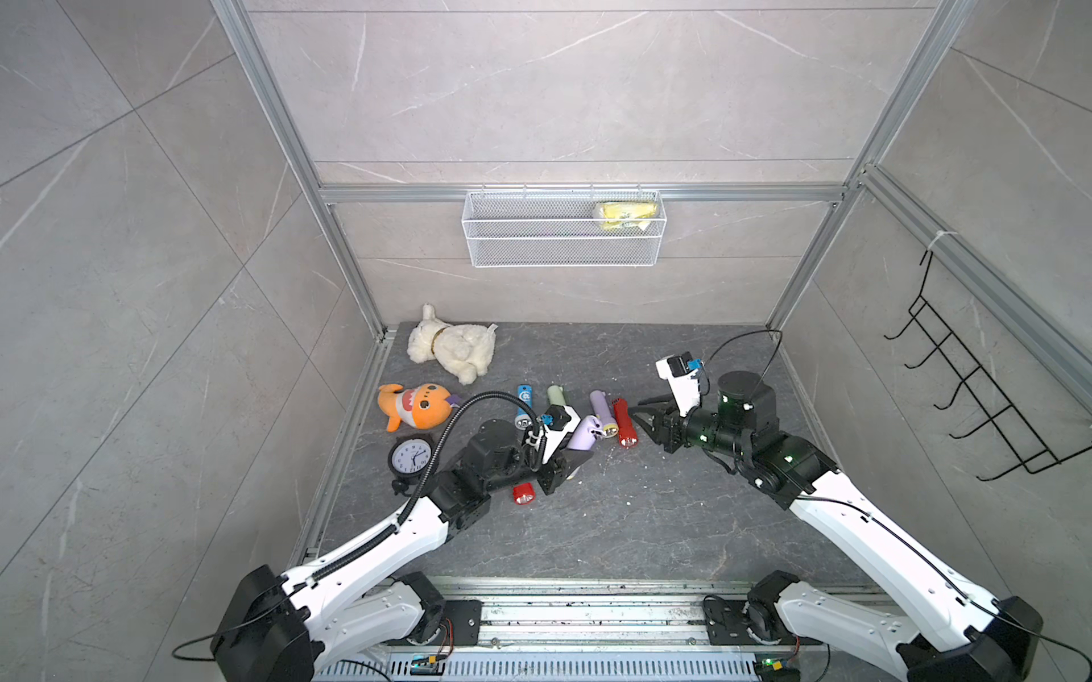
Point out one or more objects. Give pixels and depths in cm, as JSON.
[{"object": "yellow item in basket", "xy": [611, 216], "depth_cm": 87.1}, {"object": "white plush dog", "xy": [466, 352], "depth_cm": 103.7}, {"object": "white wire basket", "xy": [593, 227], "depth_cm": 91.5}]
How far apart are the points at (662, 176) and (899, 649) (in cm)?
87.7
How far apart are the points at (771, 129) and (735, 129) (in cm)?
7.4
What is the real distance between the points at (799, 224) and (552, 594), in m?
1.014
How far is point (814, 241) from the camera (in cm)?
103.9
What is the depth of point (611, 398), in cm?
106.4
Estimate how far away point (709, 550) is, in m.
0.834
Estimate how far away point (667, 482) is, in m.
0.929
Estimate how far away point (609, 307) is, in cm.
121.3
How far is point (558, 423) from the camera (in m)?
0.619
